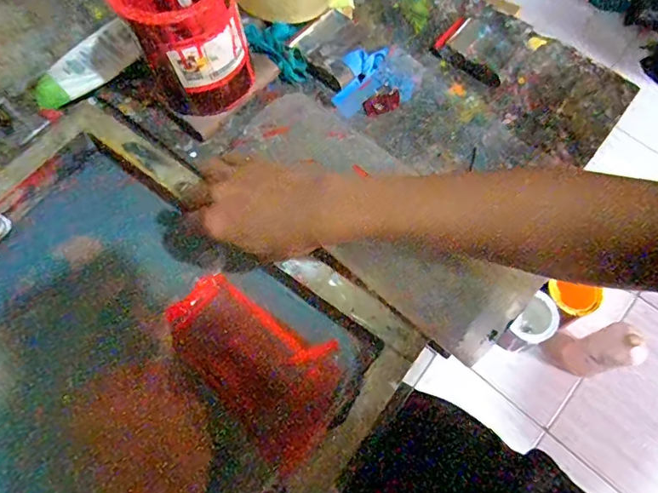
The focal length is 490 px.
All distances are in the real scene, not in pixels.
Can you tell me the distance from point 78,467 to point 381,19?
0.595 m

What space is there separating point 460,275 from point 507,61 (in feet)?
1.115

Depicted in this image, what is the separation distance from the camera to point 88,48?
61.0 cm

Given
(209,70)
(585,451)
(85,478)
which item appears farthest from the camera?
(585,451)

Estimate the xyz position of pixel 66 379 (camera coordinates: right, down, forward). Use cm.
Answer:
(-24.5, 12.4, 47.6)

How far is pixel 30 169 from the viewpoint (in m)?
0.533

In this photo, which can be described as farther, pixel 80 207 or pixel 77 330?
pixel 80 207

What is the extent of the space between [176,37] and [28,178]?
22.8 cm

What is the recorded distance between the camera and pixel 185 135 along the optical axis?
569 millimetres

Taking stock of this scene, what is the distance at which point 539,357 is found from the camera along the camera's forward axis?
1094 mm

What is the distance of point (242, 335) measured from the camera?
1.614 ft

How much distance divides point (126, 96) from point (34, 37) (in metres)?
0.115

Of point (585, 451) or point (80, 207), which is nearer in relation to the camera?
point (80, 207)

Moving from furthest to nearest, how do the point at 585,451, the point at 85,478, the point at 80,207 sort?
the point at 585,451 > the point at 80,207 > the point at 85,478

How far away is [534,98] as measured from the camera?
0.577 meters

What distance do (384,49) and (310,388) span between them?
0.398 metres

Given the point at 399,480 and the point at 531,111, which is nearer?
the point at 399,480

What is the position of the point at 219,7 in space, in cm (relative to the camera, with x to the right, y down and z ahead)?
(-10.2, -22.3, 45.2)

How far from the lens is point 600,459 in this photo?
41.17 inches

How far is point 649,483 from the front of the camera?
3.374 feet

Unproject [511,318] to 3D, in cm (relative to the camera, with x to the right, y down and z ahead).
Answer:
(14.4, 5.7, 37.8)

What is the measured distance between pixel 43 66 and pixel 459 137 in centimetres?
50.6

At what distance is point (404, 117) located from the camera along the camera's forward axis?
574mm
